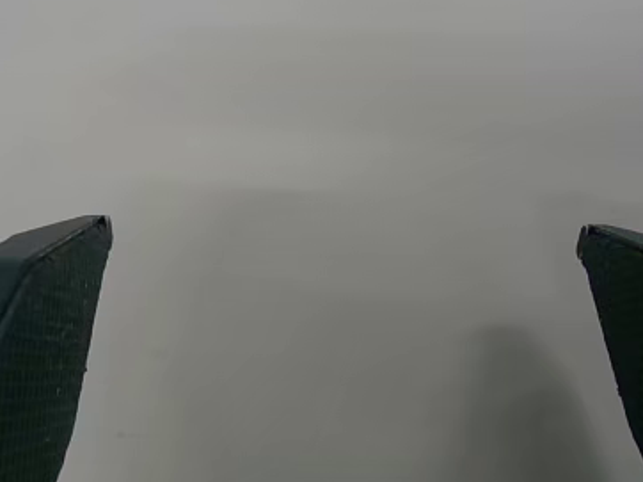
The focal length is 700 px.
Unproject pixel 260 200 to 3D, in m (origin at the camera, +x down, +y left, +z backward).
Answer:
(-0.007, 0.010, -0.116)

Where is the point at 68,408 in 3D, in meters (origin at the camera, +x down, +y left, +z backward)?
(0.019, 0.030, -0.082)

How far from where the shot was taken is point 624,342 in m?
0.09

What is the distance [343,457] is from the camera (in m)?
0.10

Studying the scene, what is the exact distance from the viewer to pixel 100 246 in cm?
9.2

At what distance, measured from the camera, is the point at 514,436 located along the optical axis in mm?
97

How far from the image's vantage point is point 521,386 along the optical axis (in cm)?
10.1

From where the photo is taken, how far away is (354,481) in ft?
0.31

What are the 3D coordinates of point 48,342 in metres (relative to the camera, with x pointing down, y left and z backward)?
(0.011, 0.030, -0.076)

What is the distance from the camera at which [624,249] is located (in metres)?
0.09

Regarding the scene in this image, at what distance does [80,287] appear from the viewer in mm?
87

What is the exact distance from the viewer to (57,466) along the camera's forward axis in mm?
79
